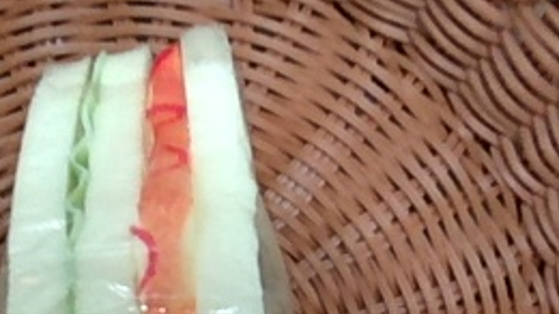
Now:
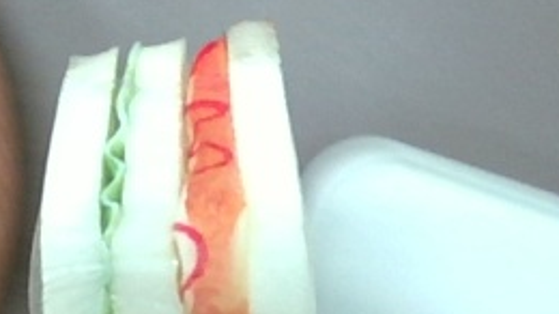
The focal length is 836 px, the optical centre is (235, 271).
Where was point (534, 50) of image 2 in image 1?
out of view
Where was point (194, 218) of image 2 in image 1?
moved
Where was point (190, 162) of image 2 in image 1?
moved
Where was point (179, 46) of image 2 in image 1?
moved
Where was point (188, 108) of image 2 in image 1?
moved
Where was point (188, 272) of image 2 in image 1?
moved
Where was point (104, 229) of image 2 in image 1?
moved
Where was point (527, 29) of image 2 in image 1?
out of view
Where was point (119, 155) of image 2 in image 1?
moved
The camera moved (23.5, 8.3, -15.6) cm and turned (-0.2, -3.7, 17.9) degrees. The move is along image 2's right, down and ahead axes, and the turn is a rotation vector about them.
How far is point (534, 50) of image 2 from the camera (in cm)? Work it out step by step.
Match in image 1: out of view, so can't triangulate
Estimated depth ≈ 37.1 cm
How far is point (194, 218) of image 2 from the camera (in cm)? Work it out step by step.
Match in image 1: it moved, so can't triangulate
Estimated depth ≈ 14.2 cm
